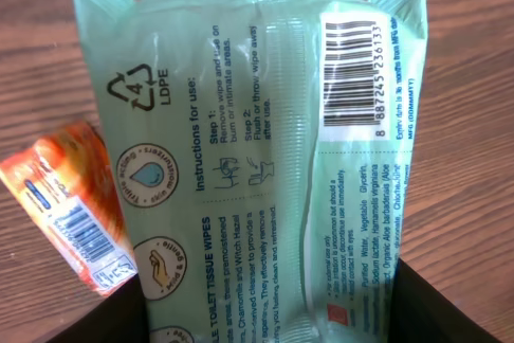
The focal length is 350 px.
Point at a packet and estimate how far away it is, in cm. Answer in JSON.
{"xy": [255, 69], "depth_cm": 7.0}
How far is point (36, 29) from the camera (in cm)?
17.0
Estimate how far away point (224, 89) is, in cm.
6.9
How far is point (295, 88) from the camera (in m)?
0.073
